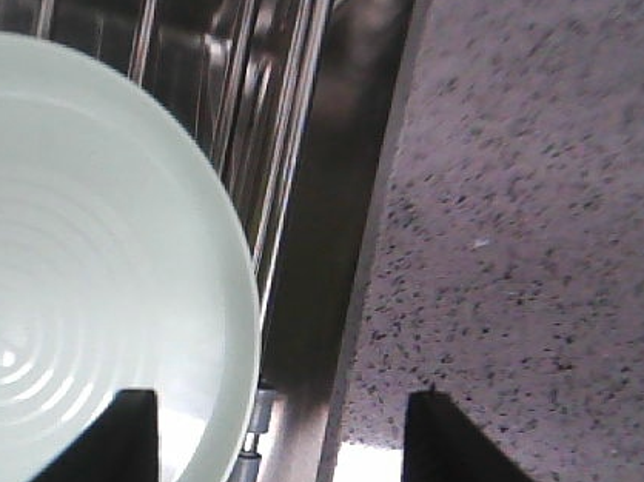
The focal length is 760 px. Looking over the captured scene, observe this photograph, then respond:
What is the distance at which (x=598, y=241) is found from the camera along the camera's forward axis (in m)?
0.255

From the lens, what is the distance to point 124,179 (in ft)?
0.782

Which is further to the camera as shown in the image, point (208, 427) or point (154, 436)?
point (208, 427)

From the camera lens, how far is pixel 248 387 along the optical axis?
23.0 cm

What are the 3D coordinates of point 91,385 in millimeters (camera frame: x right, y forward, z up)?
(-75, 245, -47)

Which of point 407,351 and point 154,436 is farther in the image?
point 407,351

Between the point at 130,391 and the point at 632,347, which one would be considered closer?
the point at 130,391

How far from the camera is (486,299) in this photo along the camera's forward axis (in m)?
0.247

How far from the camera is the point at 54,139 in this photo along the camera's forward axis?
0.232 meters

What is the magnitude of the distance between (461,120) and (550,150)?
0.032 metres

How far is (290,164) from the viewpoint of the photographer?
25.4 centimetres

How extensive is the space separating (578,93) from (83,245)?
16.6cm

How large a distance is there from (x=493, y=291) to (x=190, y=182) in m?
0.103

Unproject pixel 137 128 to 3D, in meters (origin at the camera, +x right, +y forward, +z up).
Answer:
(-0.058, 0.239, 0.035)

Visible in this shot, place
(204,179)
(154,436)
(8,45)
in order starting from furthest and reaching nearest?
1. (204,179)
2. (8,45)
3. (154,436)

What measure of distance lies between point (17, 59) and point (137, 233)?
62 mm

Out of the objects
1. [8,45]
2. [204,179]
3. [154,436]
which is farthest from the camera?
[204,179]

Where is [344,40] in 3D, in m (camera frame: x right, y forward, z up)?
(0.007, 0.256, 0.066)

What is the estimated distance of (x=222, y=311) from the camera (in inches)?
9.63

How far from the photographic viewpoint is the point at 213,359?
0.245 metres

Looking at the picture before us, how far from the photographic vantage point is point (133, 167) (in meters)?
0.239

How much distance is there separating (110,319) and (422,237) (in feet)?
0.338

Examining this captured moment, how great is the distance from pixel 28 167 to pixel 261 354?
3.68 inches
